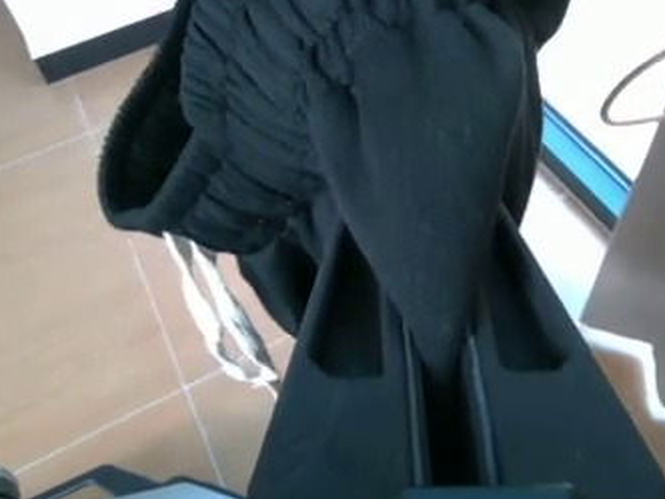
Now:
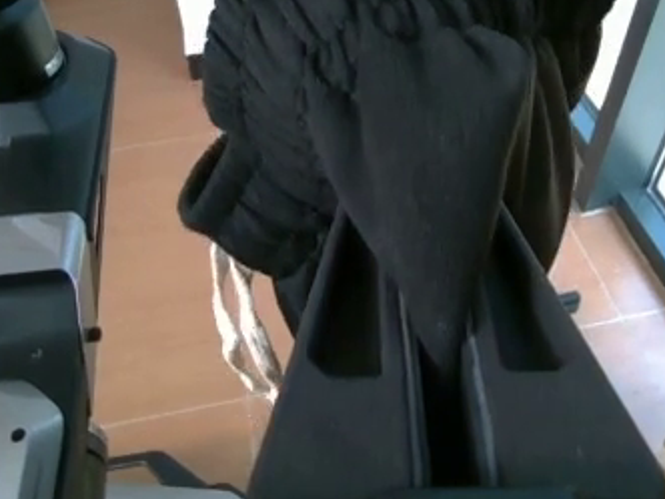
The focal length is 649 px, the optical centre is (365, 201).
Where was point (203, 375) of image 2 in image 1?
[134, 378]
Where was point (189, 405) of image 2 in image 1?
[127, 412]
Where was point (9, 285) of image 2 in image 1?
out of view
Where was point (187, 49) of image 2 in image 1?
[32, 53]
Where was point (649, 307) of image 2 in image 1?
[549, 197]
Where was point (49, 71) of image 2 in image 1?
out of view
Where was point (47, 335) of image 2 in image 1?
out of view
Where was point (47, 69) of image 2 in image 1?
out of view
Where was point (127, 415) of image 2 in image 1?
[66, 439]
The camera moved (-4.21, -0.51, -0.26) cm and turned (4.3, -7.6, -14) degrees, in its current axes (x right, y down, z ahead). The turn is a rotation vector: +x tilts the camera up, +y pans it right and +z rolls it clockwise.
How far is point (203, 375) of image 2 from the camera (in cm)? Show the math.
In image 1: (134, 378)
Lens distortion: small
Without the rotation = (134, 378) rotated by (-4.3, 7.6, 14) degrees = (182, 372)
Disparity in x = 182 - 203 = -21 px
Pixels from centre = 182 - 365 = -183 px
Depth = (focal length × move right - pixels from centre × move ahead) / disparity = (649 × (-4.21) - (-183) × (-0.26)) / (-21) = (-2732.29 - 47.58) / (-21) = -2779.87 / (-21) = 132.4 cm
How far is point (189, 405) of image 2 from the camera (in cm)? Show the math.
In image 1: (127, 412)
Lens distortion: small
Without the rotation = (127, 412) rotated by (-4.3, 7.6, 14) degrees = (167, 403)
Disparity in x = 167 - 189 = -22 px
Pixels from centre = 167 - 365 = -198 px
Depth = (focal length × move right - pixels from centre × move ahead) / disparity = (649 × (-4.21) - (-198) × (-0.26)) / (-22) = (-2732.29 - 51.48) / (-22) = -2783.77 / (-22) = 126.5 cm
